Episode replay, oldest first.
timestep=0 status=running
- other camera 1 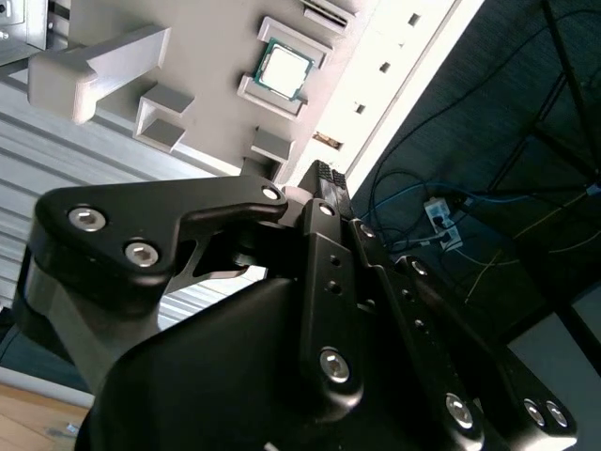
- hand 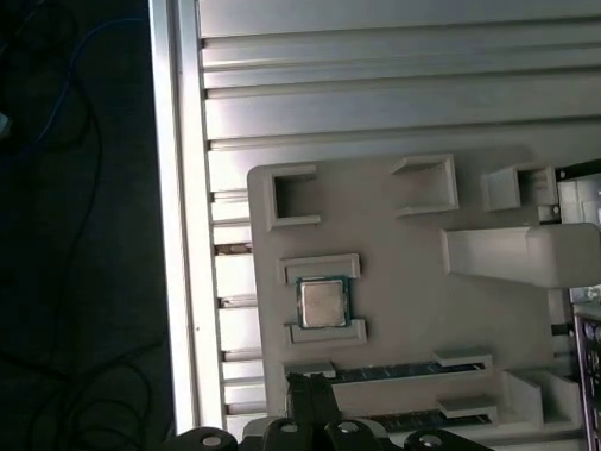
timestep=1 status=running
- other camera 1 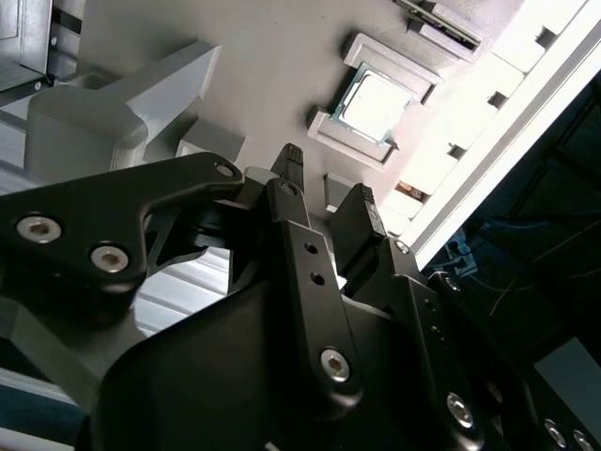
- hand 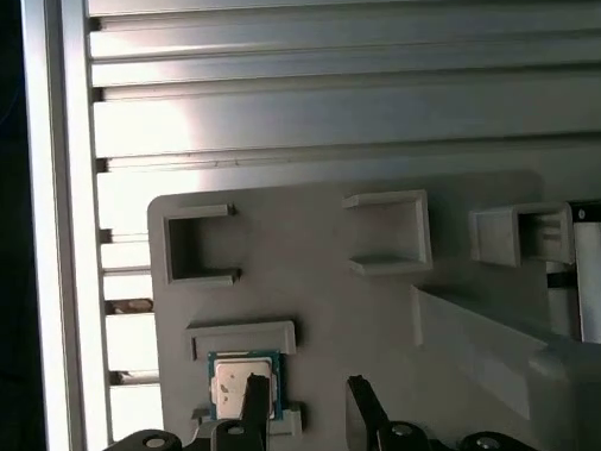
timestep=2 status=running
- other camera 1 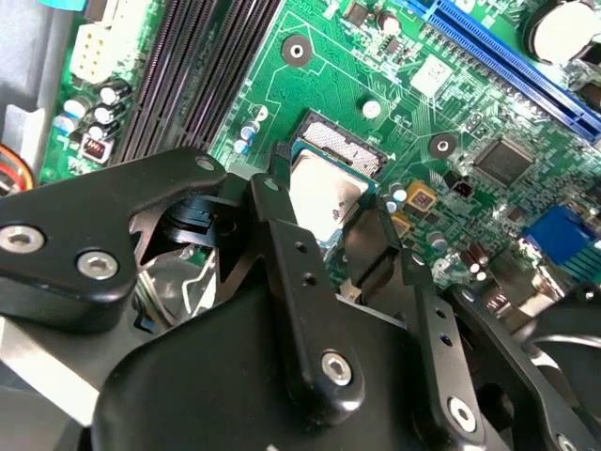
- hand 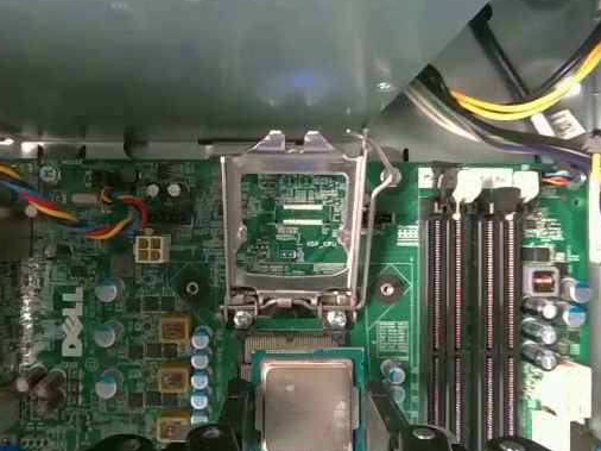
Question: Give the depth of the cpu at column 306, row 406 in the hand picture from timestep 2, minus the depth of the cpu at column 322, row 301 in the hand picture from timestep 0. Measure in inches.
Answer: -7.2

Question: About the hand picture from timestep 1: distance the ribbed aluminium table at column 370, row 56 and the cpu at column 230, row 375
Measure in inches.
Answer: 7.5

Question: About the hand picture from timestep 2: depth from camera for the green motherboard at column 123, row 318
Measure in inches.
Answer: 6.9

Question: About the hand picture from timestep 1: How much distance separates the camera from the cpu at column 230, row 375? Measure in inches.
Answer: 9.6

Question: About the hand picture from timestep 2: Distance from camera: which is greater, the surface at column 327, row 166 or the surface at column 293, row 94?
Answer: surface at column 327, row 166

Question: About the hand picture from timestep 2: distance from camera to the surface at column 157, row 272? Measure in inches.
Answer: 7.0

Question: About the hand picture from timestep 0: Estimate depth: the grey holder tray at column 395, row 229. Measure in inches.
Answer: 14.0

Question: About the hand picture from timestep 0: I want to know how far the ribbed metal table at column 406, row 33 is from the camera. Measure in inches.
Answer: 14.5

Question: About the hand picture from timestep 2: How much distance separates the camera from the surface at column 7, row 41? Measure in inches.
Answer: 3.3

